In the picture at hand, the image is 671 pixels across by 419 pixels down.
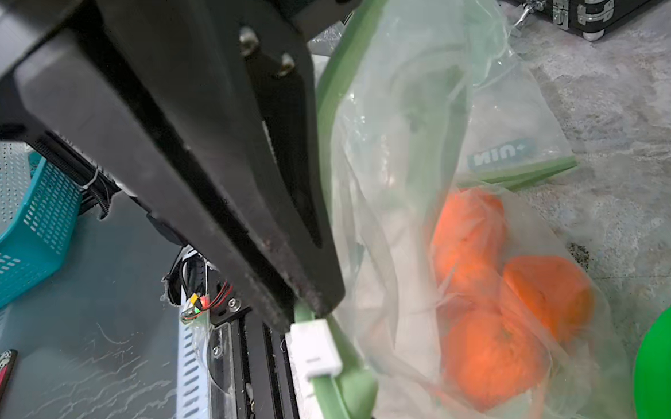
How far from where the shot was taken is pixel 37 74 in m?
0.078

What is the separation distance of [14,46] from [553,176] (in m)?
0.425

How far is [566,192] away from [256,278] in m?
0.375

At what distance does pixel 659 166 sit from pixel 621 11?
22.2 cm

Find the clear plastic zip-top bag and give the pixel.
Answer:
(405, 116)

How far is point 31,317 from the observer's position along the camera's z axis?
0.606 meters

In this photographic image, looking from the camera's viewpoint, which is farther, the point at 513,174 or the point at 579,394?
the point at 513,174

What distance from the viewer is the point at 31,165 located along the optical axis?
72.5 centimetres

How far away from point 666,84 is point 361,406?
19.63 inches

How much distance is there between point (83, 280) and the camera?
61.1 cm

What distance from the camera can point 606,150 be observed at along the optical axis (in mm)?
386

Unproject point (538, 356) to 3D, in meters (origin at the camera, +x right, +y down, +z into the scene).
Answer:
(0.146, 0.099, 0.271)

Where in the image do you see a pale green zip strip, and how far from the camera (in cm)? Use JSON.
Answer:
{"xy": [348, 409], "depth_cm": 8.5}

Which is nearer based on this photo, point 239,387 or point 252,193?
point 252,193

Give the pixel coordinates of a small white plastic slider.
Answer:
[316,357]

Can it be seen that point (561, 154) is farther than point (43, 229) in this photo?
No

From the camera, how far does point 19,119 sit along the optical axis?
9.4 centimetres

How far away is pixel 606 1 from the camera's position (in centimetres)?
45.1

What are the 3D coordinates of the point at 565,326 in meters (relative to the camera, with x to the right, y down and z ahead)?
(0.173, 0.082, 0.284)

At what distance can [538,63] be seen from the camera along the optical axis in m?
0.498
